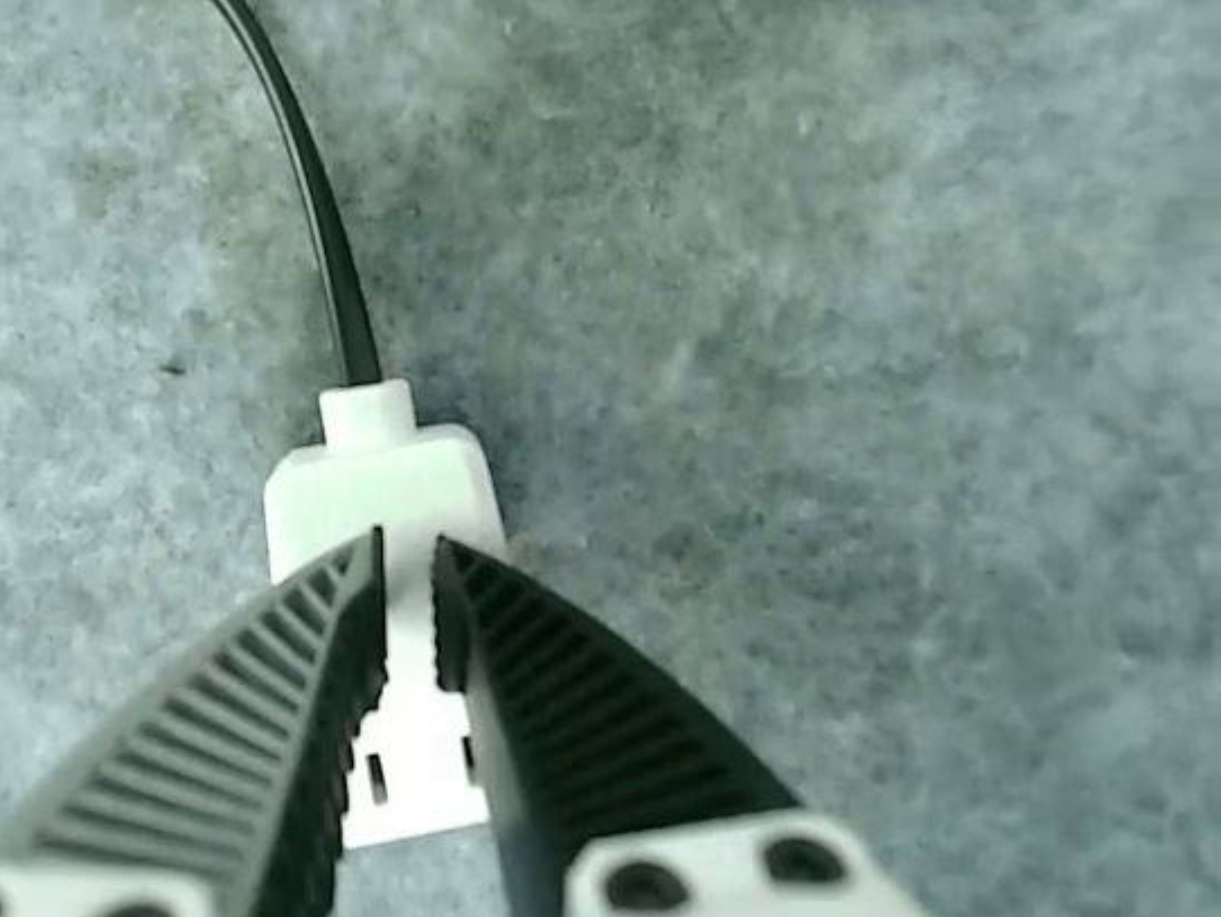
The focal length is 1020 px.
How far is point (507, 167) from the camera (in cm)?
12.2
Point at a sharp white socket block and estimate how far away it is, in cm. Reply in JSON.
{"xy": [384, 510], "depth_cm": 11.9}
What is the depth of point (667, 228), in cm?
12.2
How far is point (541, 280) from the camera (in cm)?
12.4
